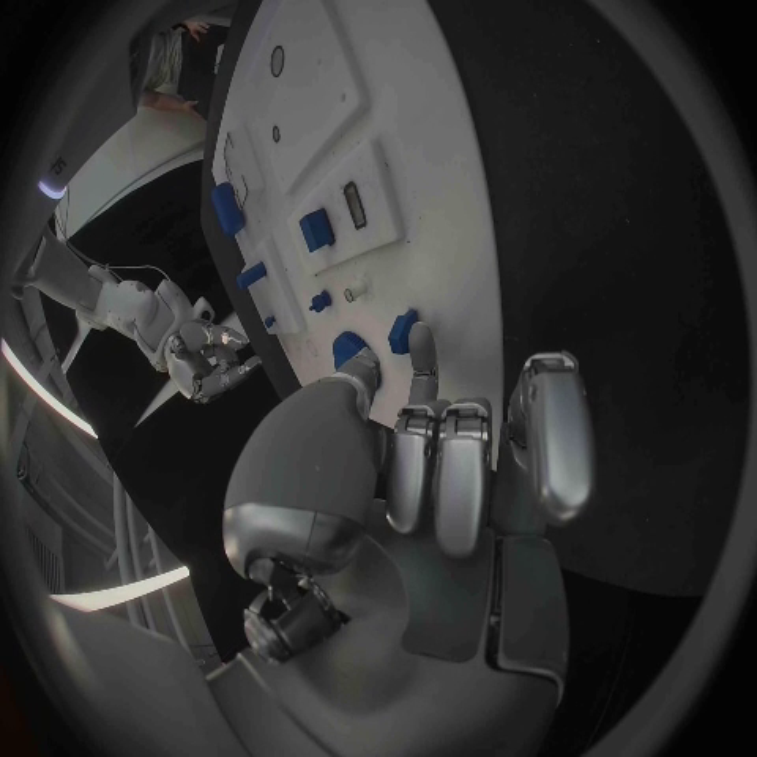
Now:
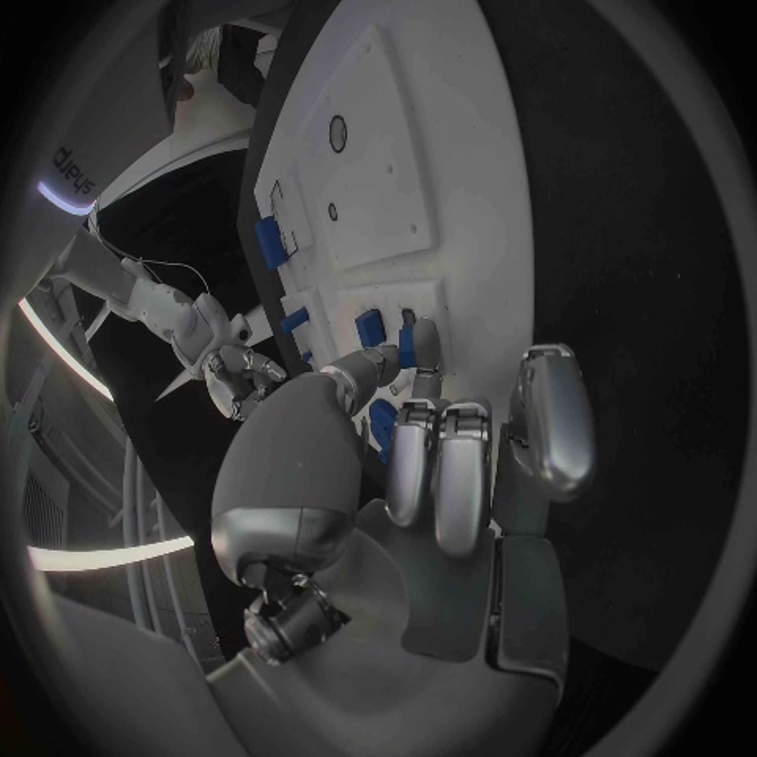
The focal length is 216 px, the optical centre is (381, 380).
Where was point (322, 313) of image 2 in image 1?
[278, 260]
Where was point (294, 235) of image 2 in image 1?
[244, 181]
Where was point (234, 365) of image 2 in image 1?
[194, 342]
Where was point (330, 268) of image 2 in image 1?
[280, 203]
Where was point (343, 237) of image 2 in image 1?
[286, 152]
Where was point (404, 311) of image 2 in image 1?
[346, 188]
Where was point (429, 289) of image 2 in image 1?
[365, 144]
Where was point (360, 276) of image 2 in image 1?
[306, 190]
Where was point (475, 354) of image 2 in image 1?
[425, 197]
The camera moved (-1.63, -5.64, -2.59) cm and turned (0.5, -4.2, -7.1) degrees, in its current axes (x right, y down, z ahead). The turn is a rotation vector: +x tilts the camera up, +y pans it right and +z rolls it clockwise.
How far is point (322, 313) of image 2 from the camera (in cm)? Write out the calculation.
In image 1: (278, 260)
Lens distortion: too large to triangulate
Depth ≈ 25.6 cm
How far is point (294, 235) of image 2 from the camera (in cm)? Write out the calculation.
In image 1: (244, 181)
Lens distortion: too large to triangulate
Depth ≈ 18.9 cm
